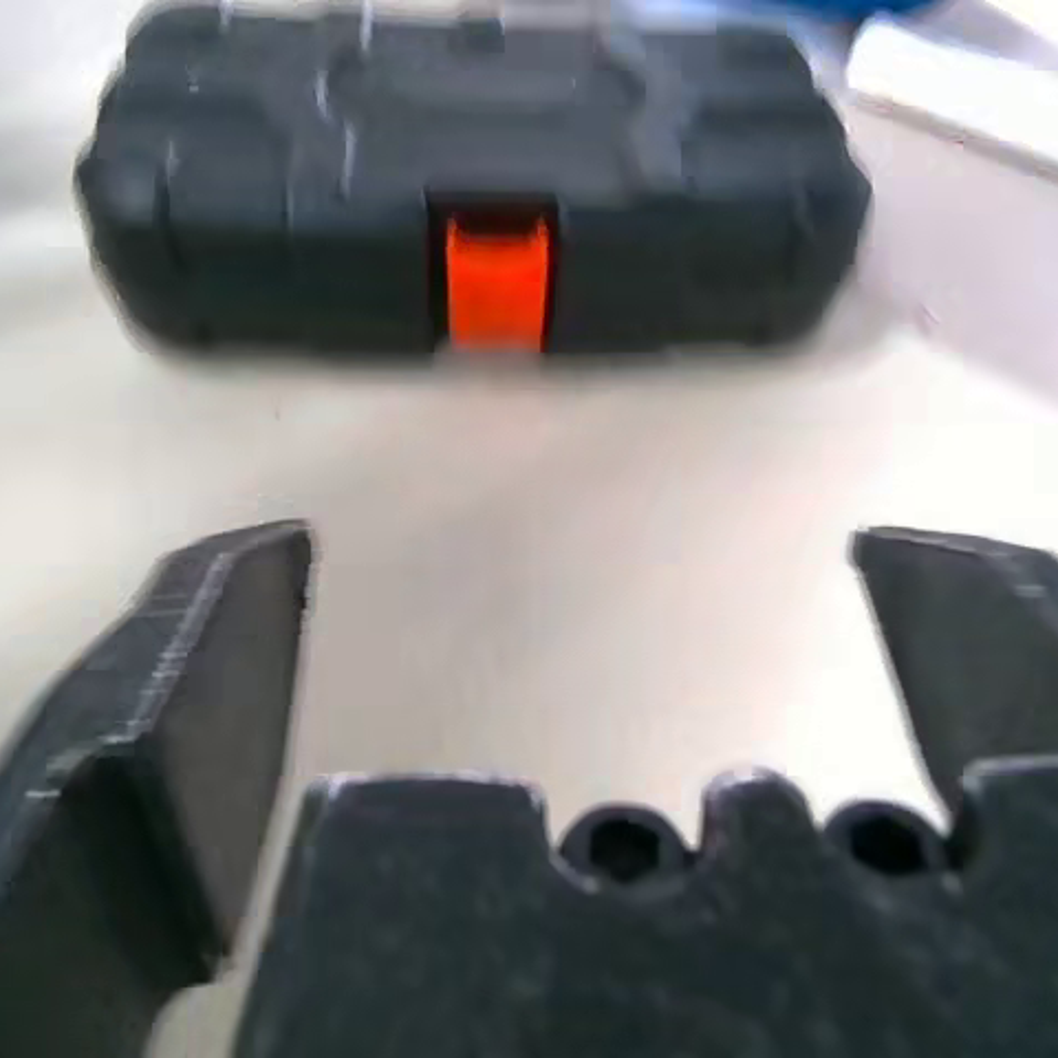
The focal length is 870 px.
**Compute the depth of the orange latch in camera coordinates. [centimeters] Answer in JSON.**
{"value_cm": 23.5}

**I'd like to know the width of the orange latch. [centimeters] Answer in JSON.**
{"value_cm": 2.7}

